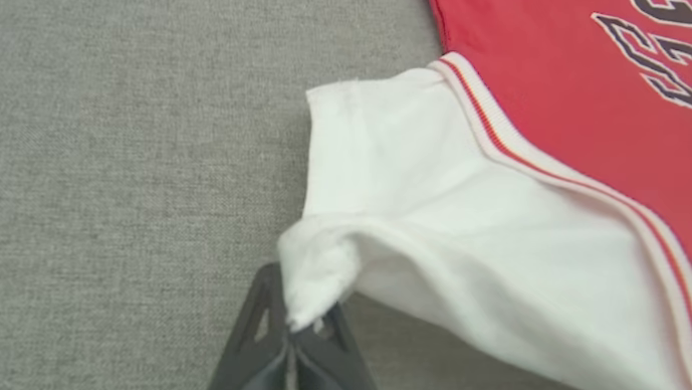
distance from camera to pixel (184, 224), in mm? ~142 mm
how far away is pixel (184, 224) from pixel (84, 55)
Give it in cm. ~8.0 cm
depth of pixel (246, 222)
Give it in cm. ~14.8 cm
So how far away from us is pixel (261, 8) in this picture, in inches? ~8.2 in
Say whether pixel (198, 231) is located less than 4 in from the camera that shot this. No
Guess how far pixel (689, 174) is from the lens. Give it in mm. ~210 mm
